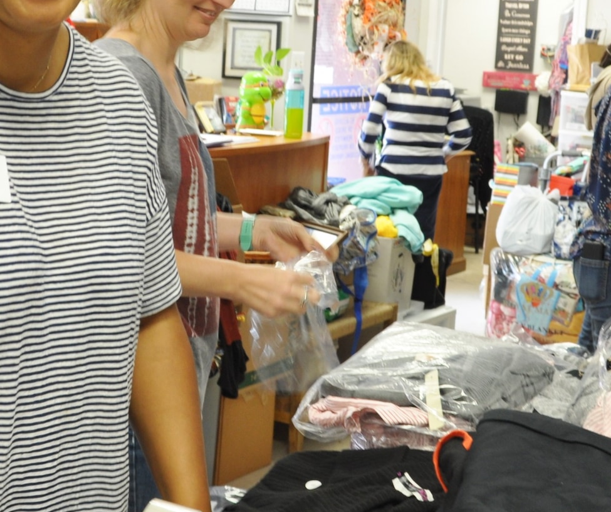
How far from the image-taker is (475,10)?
8.79 m

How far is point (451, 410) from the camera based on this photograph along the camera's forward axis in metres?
1.93

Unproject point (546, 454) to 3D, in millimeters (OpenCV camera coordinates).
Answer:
(292, 240, 1377)

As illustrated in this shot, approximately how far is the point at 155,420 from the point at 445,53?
7872 millimetres

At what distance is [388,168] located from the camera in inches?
256

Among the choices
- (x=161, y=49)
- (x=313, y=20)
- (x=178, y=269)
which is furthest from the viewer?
(x=313, y=20)

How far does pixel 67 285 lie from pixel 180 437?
28 cm

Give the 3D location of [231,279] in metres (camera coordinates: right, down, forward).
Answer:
(-0.11, 0.04, 1.70)

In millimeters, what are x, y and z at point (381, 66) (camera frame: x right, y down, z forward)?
(546, -1360, 8225)

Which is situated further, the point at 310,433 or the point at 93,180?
the point at 310,433

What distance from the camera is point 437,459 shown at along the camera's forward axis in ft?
4.85

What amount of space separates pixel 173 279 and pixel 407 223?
3638 mm

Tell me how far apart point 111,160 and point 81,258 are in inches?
4.7

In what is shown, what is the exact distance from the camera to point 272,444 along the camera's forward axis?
174 inches

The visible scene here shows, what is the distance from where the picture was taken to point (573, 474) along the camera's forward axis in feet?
4.40

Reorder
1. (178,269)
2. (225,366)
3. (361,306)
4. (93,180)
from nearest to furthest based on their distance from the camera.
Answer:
(93,180), (178,269), (225,366), (361,306)

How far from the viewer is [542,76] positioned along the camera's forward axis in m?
8.35

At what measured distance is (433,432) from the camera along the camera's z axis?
1.89 metres

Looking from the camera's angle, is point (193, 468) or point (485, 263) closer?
point (193, 468)

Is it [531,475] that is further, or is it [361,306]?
[361,306]

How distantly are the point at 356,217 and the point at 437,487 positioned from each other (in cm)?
302

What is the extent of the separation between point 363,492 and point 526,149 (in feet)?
21.9

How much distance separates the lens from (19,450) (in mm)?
1180
